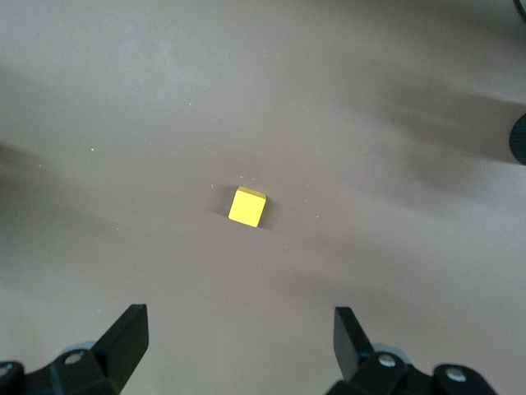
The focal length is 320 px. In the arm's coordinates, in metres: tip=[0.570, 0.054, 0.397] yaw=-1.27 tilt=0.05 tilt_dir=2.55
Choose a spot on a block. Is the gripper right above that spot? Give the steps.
Block: pixel (247, 206)
Spot straight below the gripper: (264, 203)
Error right in the picture ≈ -0.028 m
Error up in the picture ≈ -0.005 m
Picture right, in the arm's axes = (cos(yaw), sin(yaw)) = (cos(-1.27), sin(-1.27)) = (0.296, -0.955)
Picture up, in the arm's axes = (-sin(yaw), cos(yaw)) = (0.955, 0.296)
Move = error right · picture right + error up · picture up = -0.028 · (0.296, -0.955) + (-0.005) · (0.955, 0.296) = (-0.013, 0.025) m
Target = tip + move = (0.570, 0.054) + (-0.013, 0.025) = (0.557, 0.079) m
Distance to move = √((-0.013)² + 0.025²) = 0.028 m
Lined up (within 0.02 m)? 0.028 ≥ 0.02, so no
